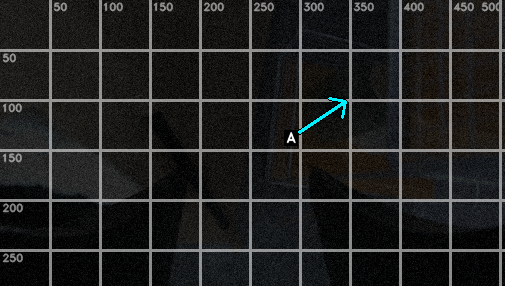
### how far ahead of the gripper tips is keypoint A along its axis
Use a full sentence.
Only counting the approach direction, keypoint A is forward of the fingertip plane by 0.138 m.

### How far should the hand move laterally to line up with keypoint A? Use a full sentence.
The horizontal offset in the image from the tool tip to keypoint A is 0.110 m to the right.

